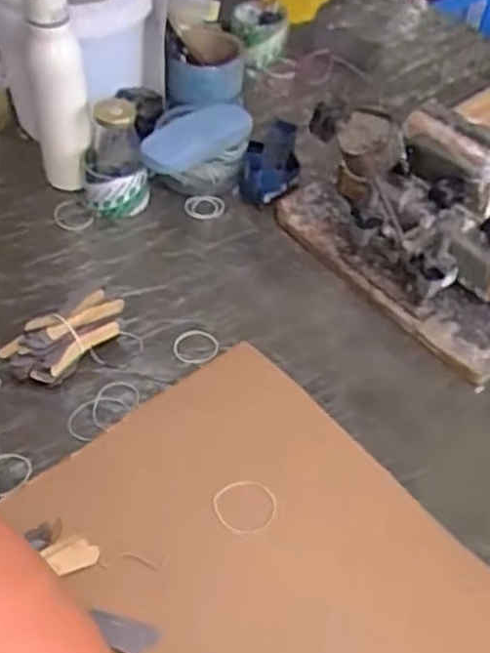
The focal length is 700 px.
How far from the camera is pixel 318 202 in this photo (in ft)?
3.03

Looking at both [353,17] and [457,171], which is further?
[353,17]

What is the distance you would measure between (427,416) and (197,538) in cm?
27.5

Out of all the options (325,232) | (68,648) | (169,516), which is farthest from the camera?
(325,232)

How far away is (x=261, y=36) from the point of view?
1.13 meters

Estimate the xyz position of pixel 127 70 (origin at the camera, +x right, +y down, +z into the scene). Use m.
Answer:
(-0.152, -0.325, 0.938)

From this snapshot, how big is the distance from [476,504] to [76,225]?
56.8 centimetres

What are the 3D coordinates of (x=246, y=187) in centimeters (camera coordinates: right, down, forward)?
(0.1, -17.6, 93.0)

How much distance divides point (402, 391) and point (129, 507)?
31.0cm

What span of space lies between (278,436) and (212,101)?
19.02 inches

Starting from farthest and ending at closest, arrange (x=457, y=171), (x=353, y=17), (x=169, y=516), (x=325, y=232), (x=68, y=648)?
(x=353, y=17) > (x=325, y=232) > (x=457, y=171) > (x=169, y=516) > (x=68, y=648)

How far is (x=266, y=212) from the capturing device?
92.3 cm

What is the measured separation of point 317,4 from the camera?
49.93 inches

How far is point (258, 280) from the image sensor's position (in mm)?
850

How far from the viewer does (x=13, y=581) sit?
34.0 cm

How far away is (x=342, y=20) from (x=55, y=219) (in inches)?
27.63

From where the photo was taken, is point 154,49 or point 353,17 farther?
point 353,17

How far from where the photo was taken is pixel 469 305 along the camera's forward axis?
819mm

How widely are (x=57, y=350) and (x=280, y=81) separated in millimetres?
606

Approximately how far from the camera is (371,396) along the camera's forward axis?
73.3 cm

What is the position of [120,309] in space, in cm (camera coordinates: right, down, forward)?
(-13.2, -1.7, 74.7)

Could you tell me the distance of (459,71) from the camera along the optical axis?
1.18 meters
